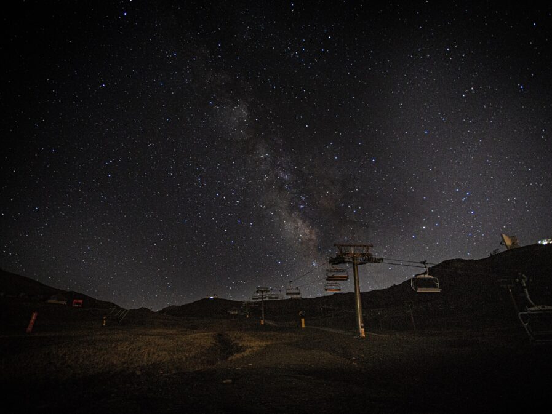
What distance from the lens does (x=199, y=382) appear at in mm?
9503

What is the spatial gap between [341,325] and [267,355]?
35.3m

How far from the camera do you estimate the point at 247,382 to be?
9.33m

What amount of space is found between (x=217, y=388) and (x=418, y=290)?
22111mm

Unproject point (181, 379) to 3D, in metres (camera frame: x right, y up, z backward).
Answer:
(-3.67, -6.77, -10.09)

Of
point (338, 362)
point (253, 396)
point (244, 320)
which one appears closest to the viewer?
point (253, 396)

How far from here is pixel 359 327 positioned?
26.5 metres

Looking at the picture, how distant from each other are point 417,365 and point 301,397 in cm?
821

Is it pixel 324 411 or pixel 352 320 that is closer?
pixel 324 411

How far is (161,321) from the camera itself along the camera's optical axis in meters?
53.9

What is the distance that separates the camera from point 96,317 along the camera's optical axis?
46.2 metres

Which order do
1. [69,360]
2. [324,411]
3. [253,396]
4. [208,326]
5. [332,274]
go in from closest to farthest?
1. [324,411]
2. [253,396]
3. [69,360]
4. [332,274]
5. [208,326]

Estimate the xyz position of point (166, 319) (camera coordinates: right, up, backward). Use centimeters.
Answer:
(-2607, -2709, -6176)

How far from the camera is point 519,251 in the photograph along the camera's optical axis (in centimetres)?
6888

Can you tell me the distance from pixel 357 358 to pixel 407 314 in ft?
134

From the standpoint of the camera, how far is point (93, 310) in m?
53.5

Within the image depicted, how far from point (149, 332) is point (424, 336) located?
27.6 metres

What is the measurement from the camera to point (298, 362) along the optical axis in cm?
1327

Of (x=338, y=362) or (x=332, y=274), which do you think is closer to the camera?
(x=338, y=362)

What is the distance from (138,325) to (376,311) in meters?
48.5

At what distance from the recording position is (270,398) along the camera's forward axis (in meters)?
7.51

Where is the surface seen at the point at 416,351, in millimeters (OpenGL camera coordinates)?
(9246, -9526, -16623)

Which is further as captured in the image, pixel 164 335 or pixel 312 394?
pixel 164 335
